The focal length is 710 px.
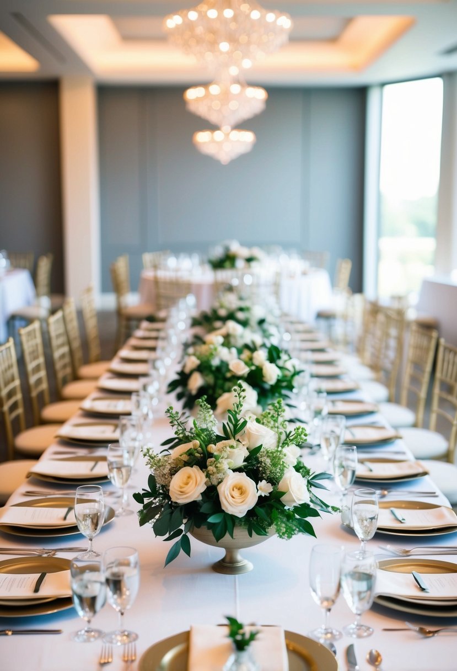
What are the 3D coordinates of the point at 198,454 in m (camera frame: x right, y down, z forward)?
(-0.07, 0.27, 1.59)

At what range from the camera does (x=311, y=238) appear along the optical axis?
1193 centimetres

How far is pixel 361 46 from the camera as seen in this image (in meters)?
10.3

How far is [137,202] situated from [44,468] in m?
9.85

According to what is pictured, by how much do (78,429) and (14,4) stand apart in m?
5.88

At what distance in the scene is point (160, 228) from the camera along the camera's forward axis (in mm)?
11820

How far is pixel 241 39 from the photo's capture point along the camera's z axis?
6148 mm

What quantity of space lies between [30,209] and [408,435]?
9384 millimetres

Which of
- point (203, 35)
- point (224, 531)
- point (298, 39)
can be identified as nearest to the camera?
point (224, 531)

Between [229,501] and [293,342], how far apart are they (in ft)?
7.36

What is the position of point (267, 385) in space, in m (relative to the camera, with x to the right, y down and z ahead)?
(0.14, 0.19, 2.62)

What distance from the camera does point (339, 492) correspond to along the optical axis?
7.00 ft

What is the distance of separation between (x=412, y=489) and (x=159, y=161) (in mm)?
10214

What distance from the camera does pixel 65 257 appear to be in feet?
37.4

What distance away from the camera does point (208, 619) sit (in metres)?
1.45

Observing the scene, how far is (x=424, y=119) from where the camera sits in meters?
10.4

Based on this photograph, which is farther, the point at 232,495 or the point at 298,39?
the point at 298,39

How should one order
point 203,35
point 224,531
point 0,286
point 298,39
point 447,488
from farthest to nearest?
1. point 298,39
2. point 0,286
3. point 203,35
4. point 447,488
5. point 224,531

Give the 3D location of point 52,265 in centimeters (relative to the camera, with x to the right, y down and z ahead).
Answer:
(-290, -116, 1174)

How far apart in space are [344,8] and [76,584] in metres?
7.26

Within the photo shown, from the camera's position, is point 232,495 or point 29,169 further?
point 29,169

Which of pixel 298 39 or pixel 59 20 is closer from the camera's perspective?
pixel 59 20

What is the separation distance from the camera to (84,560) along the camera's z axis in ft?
4.05
